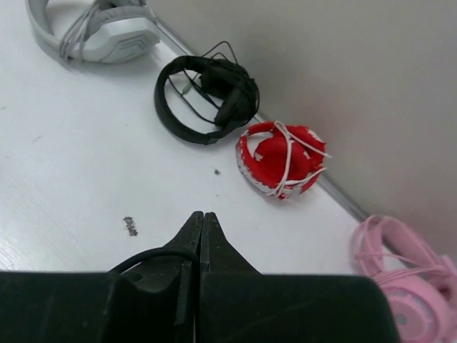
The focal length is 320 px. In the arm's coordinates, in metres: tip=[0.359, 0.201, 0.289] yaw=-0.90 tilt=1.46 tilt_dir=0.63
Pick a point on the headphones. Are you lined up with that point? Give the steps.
Headphones: at (426, 293)
Spot straight below the gripper: (124, 315)
Offset right in the picture ≈ 0.389 m
Offset up in the picture ≈ 0.040 m
Picture right, in the arm's axes = (cos(yaw), sin(yaw)) = (cos(-0.90), sin(-0.90)) = (0.622, -0.783)
Picture up, in the arm's axes = (-sin(yaw), cos(yaw)) = (0.783, 0.622)
Move = offset right × picture right + offset up × picture up = 0.389 × (0.622, -0.783) + 0.040 × (0.783, 0.622) = (0.273, -0.280) m
Target = tip + move = (0.359, 0.201) + (0.273, -0.280) = (0.632, -0.079) m
Distance to move = √(0.273² + (-0.280)²) = 0.391 m
Lined up (within 0.02 m)? 0.391 ≥ 0.02, so no
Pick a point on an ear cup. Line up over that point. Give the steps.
Ear cup: at (115, 14)
Spot straight below the gripper: (124, 315)
Offset right in the picture ≈ -0.092 m
Offset up in the picture ≈ 0.387 m
Picture right, in the arm's axes = (cos(yaw), sin(yaw)) = (cos(-0.90), sin(-0.90)) = (0.622, -0.783)
Picture up, in the arm's axes = (-sin(yaw), cos(yaw)) = (0.783, 0.622)
Move = offset right × picture right + offset up × picture up = -0.092 × (0.622, -0.783) + 0.387 × (0.783, 0.622) = (0.246, 0.313) m
Target = tip + move = (0.359, 0.201) + (0.246, 0.313) = (0.605, 0.514) m
Distance to move = √(0.246² + 0.313²) = 0.398 m
Already lined up (within 0.02 m)? 0.398 ≥ 0.02, so no
